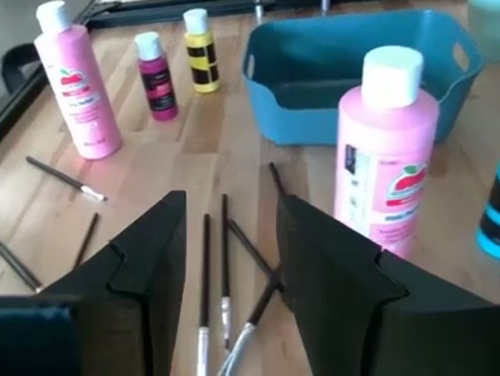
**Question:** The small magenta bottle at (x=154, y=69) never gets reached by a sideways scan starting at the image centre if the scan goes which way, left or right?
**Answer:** Right.

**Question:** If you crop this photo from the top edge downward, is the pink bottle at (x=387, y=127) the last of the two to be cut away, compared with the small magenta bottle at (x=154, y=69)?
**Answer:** Yes.

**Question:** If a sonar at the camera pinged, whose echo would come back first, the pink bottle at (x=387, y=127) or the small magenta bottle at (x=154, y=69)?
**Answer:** The pink bottle.

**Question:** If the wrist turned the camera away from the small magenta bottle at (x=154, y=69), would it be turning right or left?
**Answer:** Right.

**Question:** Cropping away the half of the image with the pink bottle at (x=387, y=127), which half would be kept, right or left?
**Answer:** Left.

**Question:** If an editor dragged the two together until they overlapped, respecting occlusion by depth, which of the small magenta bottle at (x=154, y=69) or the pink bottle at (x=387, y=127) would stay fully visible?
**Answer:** The pink bottle.

